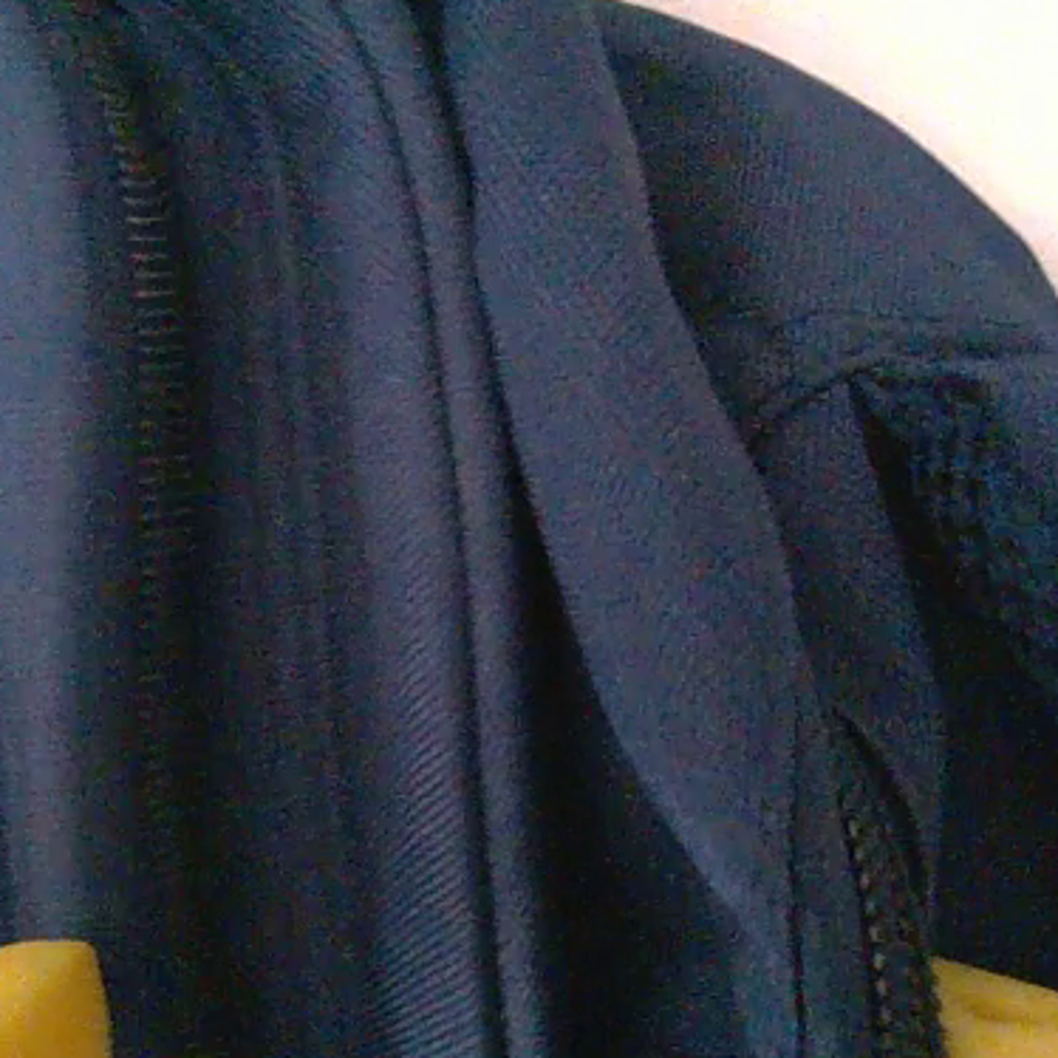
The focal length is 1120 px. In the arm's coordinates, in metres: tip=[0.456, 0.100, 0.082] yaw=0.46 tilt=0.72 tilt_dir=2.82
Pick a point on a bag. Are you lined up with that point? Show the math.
Bag: pixel (315, 547)
Where the gripper would land if lowered straight down: (466, 1000)
Offset right in the picture ≈ -0.011 m
Offset up in the picture ≈ 0.038 m
Picture right, in the arm's axes = (cos(yaw), sin(yaw)) = (cos(0.46), sin(0.46)) = (0.896, 0.444)
Picture up, in the arm's axes = (-sin(yaw), cos(yaw)) = (-0.444, 0.896)
Move = offset right * picture right + offset up * picture up = -0.011 * (0.896, 0.444) + 0.038 * (-0.444, 0.896) = (-0.027, 0.029) m
Goal = tip + move = (0.456, 0.100) + (-0.027, 0.029) = (0.429, 0.129) m
Length of the move = sqrt((-0.027)^2 + 0.029^2) = 0.040 m
Lined up (within 0.02 m)? 0.040 >= 0.02, so no
